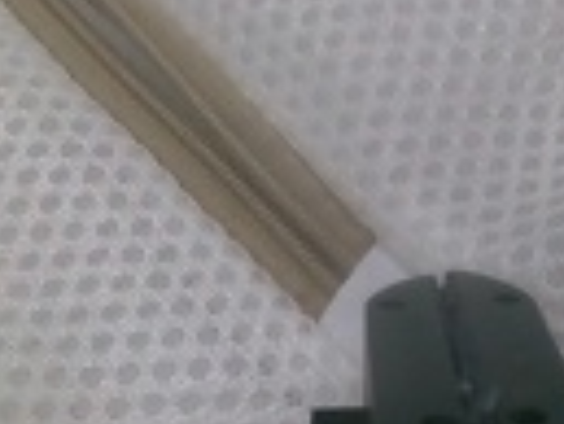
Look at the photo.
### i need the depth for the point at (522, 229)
0.096 m

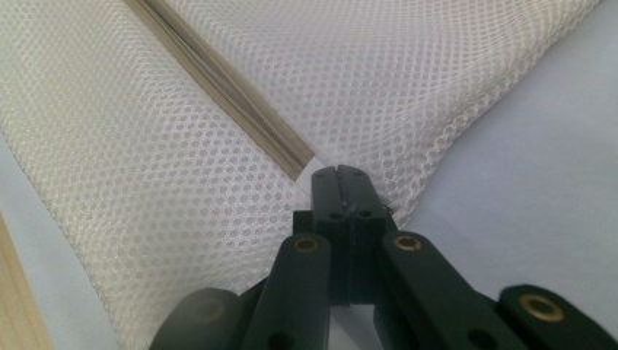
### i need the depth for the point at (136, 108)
0.121 m

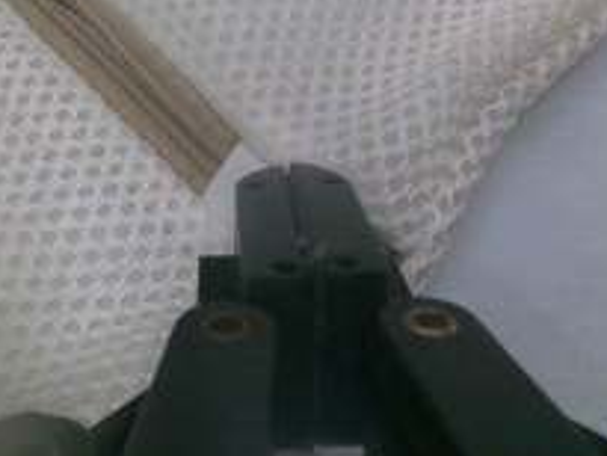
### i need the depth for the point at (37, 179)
0.093 m

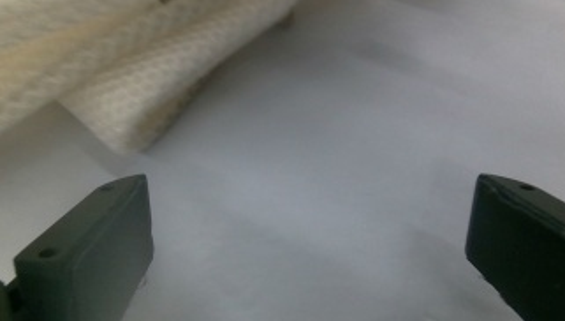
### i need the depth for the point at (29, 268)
0.060 m

